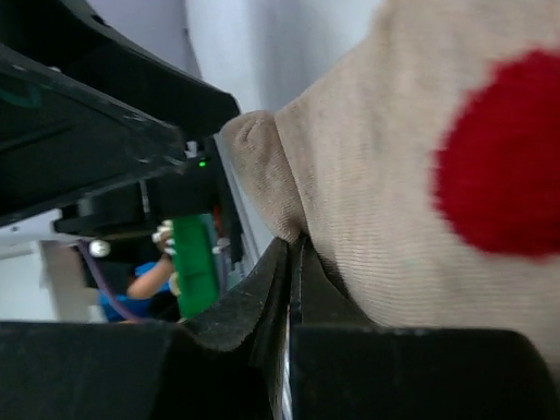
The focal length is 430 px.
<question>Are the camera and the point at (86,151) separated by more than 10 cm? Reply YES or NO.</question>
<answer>YES</answer>
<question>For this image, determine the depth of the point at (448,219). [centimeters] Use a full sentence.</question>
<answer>From the lens, the point at (448,219) is about 7.3 cm away.</answer>
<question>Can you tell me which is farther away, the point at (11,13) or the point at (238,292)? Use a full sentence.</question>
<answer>Of the point at (11,13) and the point at (238,292), the one farther from the camera is the point at (11,13).</answer>
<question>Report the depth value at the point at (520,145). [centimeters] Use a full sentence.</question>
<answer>In camera coordinates, the point at (520,145) has a depth of 5.6 cm.</answer>
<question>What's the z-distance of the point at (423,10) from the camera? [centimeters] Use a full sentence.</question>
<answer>The point at (423,10) lies at roughly 7.4 cm from the camera.</answer>
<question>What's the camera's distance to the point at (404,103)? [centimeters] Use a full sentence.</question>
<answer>The range from the camera to the point at (404,103) is 8.2 cm.</answer>
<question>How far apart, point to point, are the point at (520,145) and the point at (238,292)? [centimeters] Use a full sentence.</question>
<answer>The Euclidean distance from the point at (520,145) to the point at (238,292) measures 6.4 cm.</answer>
